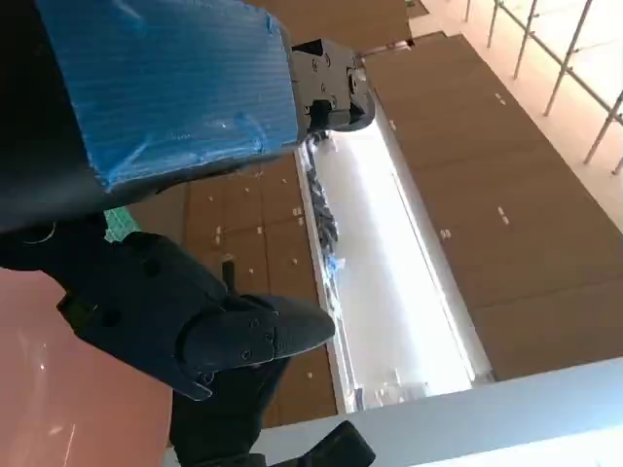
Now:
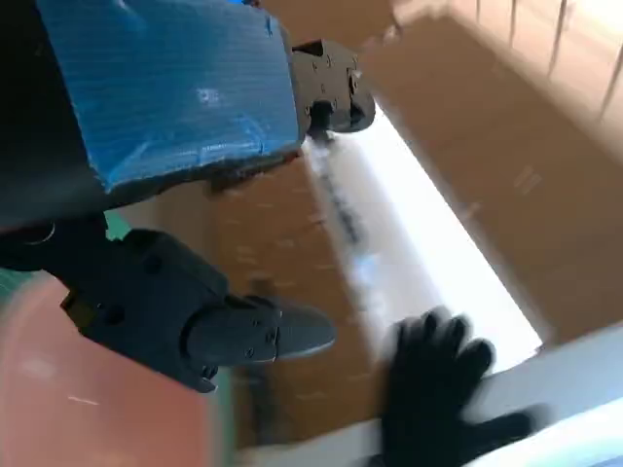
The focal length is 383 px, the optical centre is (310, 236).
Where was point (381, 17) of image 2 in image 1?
[395, 26]
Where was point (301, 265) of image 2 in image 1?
[271, 255]
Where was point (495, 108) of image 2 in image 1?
[488, 139]
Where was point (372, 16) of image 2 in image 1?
[387, 22]
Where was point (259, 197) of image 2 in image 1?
[242, 178]
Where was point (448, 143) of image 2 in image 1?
[437, 163]
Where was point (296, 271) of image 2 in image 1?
[265, 260]
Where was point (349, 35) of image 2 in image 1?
[361, 36]
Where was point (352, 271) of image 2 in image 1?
[321, 271]
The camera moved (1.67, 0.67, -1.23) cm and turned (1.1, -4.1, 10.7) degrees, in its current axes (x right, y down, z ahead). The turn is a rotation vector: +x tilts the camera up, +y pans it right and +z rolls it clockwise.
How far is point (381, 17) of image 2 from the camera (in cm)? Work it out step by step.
In image 1: (395, 26)
Lens distortion: small
With the camera's turn undone = (395, 26) rotated by (-1.1, 4.1, -10.7) degrees = (383, 18)
Shift in x = 383 - 381 = 2 px, too small to triangulate
Depth by eye ≈ 355.5 cm
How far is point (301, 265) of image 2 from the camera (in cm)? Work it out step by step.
In image 1: (271, 255)
Lens distortion: small
With the camera's turn undone = (271, 255) rotated by (-1.1, 4.1, -10.7) degrees = (303, 267)
Shift in x = 303 - 301 = 2 px, too small to triangulate
Depth by eye ≈ 219.5 cm
